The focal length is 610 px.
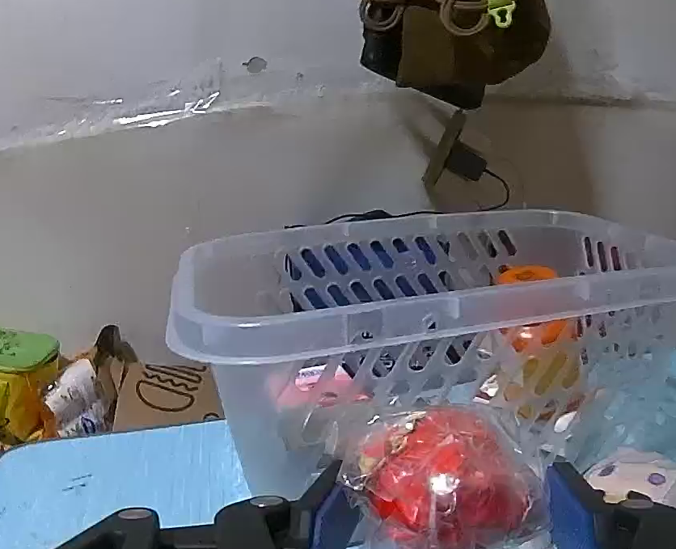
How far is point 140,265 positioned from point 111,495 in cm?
75.7

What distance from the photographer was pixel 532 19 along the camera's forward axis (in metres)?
0.798

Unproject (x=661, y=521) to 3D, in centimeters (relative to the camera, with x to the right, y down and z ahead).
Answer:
(5.3, 4.1, 8.4)

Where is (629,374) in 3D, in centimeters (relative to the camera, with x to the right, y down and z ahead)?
(15.4, 5.2, 29.0)

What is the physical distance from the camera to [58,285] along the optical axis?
1.038 meters

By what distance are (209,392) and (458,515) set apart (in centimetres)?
98.6

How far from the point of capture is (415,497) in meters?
0.122

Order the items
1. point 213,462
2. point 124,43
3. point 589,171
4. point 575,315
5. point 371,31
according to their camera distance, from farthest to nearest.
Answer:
point 589,171 → point 124,43 → point 371,31 → point 213,462 → point 575,315

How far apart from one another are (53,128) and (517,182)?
2.801ft

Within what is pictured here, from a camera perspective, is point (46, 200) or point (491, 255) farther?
point (46, 200)

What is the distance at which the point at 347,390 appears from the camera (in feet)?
0.807

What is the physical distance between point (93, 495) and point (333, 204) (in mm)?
779

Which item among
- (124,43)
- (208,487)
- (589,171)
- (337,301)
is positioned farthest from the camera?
(589,171)

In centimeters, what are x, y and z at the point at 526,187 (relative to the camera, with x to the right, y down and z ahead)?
(34.7, -16.8, 108.1)

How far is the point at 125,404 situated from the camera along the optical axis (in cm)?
101.8

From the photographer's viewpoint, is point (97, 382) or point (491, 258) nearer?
point (491, 258)

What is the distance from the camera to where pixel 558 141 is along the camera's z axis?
106.7cm

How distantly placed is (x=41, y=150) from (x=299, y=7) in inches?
20.26

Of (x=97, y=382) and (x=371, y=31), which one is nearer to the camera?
(x=371, y=31)

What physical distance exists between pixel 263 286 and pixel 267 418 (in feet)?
0.521

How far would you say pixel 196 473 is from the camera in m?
0.358

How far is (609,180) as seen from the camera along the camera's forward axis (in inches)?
42.97

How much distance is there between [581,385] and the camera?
0.918ft
